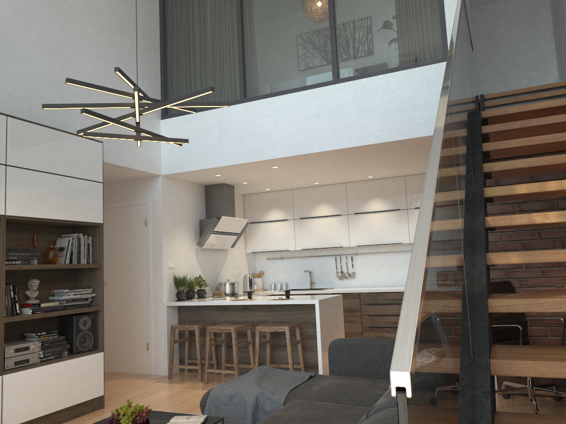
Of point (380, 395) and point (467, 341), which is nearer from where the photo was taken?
point (467, 341)

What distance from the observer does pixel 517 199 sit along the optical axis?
275 centimetres

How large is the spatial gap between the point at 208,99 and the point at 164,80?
28.8 inches

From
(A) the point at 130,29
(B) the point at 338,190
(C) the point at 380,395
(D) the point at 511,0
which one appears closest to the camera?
(C) the point at 380,395

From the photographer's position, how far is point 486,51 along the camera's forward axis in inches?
334

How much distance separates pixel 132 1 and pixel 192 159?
2.02 metres

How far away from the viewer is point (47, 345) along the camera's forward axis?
4.05 metres

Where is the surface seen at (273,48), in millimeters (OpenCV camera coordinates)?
(-104, -1862, 5588)

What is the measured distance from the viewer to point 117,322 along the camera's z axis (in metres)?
6.14

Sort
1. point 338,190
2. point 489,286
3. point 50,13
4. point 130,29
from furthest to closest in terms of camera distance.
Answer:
point 338,190 → point 130,29 → point 50,13 → point 489,286

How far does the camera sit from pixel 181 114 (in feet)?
19.8

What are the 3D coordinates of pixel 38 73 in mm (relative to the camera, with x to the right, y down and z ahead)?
(-2260, -1282, 4539)

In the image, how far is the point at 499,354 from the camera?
167 cm

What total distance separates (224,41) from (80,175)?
8.25 feet

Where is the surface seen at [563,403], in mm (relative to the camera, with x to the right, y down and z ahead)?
(2263, 1549, 3954)

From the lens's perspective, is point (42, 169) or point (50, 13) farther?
point (50, 13)

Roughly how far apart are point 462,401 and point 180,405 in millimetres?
3773

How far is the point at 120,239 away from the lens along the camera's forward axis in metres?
6.23

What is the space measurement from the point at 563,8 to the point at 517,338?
5124 millimetres

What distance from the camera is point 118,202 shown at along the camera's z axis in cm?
628

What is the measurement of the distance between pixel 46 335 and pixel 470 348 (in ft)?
12.2

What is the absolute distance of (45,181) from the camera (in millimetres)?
4089

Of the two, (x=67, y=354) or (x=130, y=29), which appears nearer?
(x=67, y=354)
